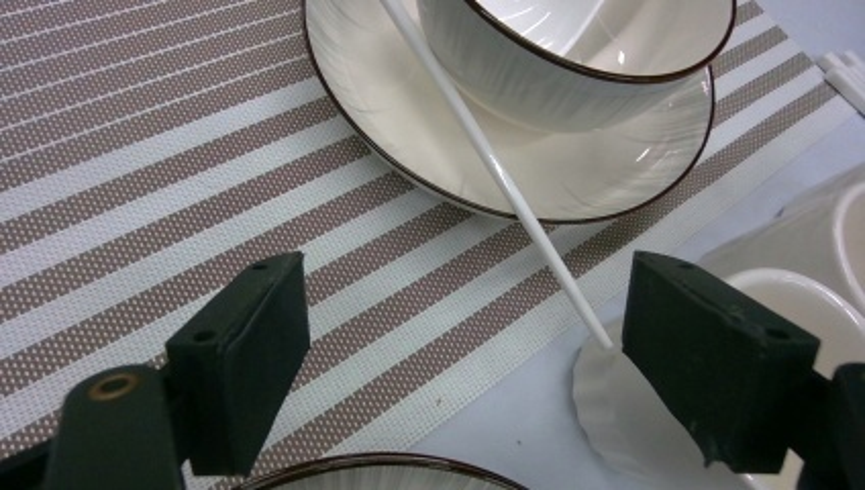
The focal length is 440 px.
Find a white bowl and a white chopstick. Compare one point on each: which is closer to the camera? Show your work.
White bowl: pixel (564, 64), depth ≈ 12.8 cm
White chopstick: pixel (409, 31), depth ≈ 16.6 cm
Compare the depths: 12.8 < 16.6
Closer to the camera: white bowl
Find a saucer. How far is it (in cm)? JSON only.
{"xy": [590, 174], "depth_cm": 19.6}
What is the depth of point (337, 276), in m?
0.17
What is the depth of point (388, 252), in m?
0.17
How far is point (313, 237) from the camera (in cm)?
17.1
